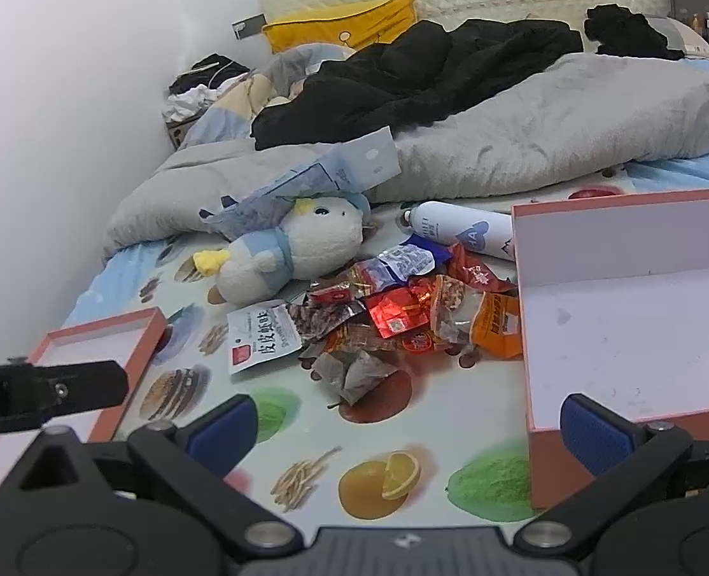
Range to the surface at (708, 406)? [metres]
Approximately 0.342 metres.
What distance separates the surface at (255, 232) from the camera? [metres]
I'd estimate 0.656 metres.
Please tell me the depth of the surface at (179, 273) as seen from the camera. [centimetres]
Looks like 82.0 centimetres.
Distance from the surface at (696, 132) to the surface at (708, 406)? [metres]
Roughly 0.551 metres in a straight line.
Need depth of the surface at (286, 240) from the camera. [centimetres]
Estimated at 64.4 centimetres.
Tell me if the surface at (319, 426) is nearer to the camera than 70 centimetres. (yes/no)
Yes.
